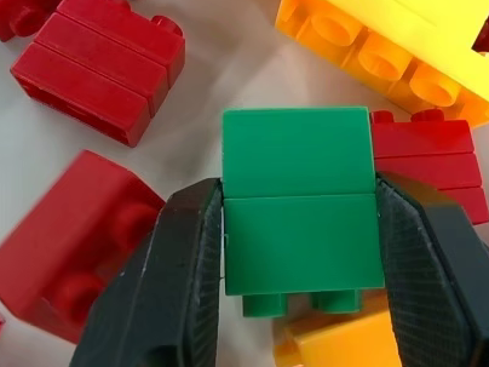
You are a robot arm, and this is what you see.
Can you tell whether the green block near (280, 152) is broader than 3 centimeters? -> nope
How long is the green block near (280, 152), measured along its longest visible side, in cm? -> The maximum extent of the green block near (280, 152) is roughly 3.0 centimeters.
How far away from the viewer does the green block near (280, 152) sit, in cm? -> The estimated depth of the green block near (280, 152) from the camera is 9.8 centimeters.
